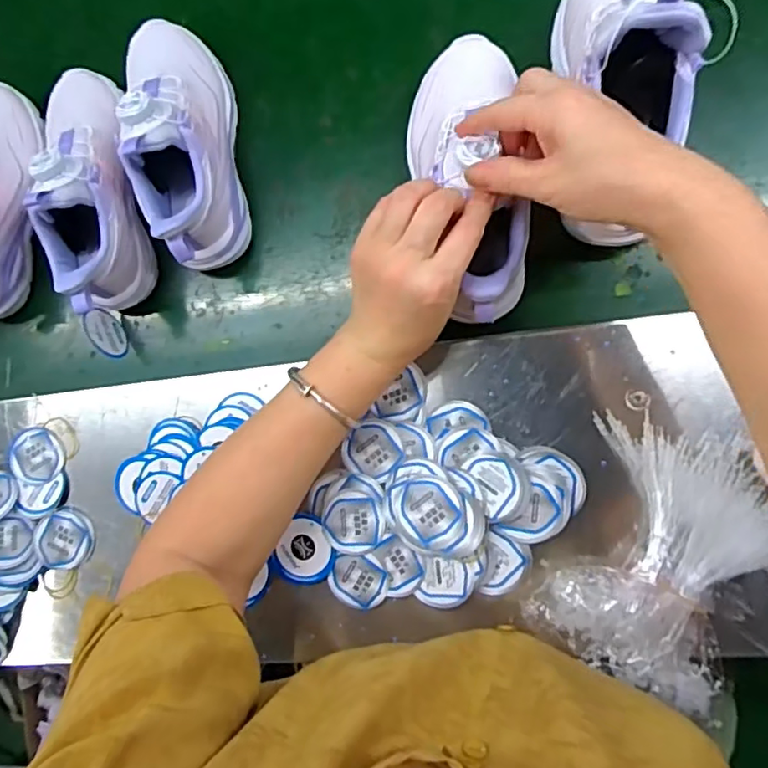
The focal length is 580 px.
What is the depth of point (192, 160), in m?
0.428
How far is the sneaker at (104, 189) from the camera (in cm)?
49.6
